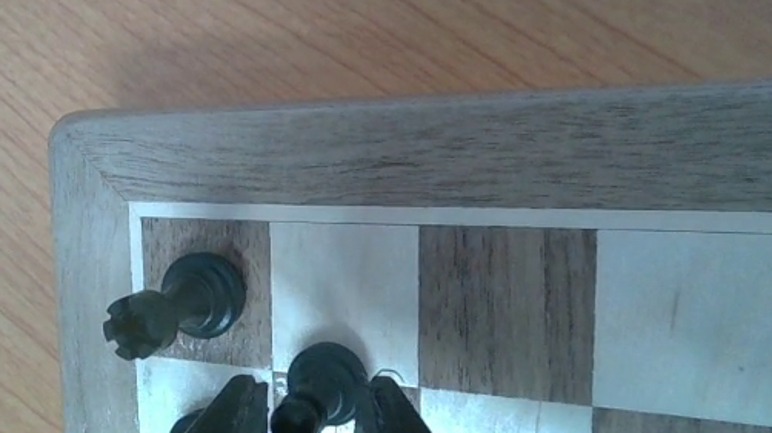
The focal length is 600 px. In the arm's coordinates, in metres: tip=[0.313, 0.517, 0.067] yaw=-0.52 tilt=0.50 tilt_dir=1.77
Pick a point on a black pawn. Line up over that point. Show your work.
Black pawn: at (328, 375)
Going straight down, the gripper lands at: (316, 410)
Offset right in the image ~ -0.004 m
Offset up in the image ~ 0.000 m
Image right, in the arm's axes = (cos(yaw), sin(yaw)) = (cos(-0.52), sin(-0.52)) = (0.868, -0.497)
Image up, in the arm's axes = (-sin(yaw), cos(yaw)) = (0.497, 0.868)
Move = offset right * image right + offset up * image up = -0.004 * (0.868, -0.497) + 0.000 * (0.497, 0.868) = (-0.003, 0.002) m
New position = tip + move = (0.313, 0.517) + (-0.003, 0.002) = (0.310, 0.519) m
Length of the move = sqrt((-0.003)**2 + 0.002**2) = 0.004 m
Lined up to begin with (within 0.02 m)? 0.004 < 0.02, so yes
